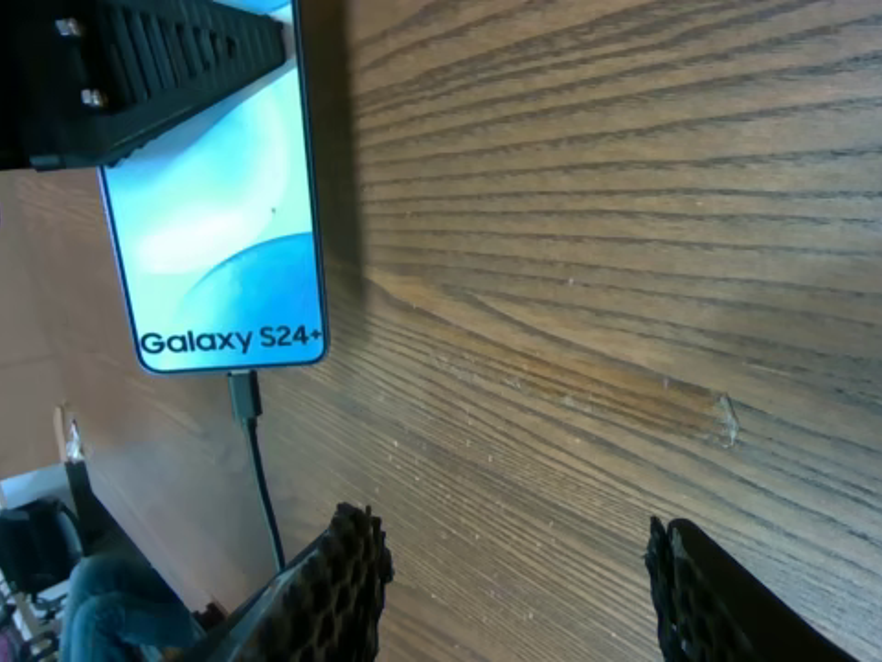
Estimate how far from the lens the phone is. 22.8 centimetres
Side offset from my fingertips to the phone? left 12.4 centimetres
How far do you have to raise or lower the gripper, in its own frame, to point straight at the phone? up 2.4 centimetres
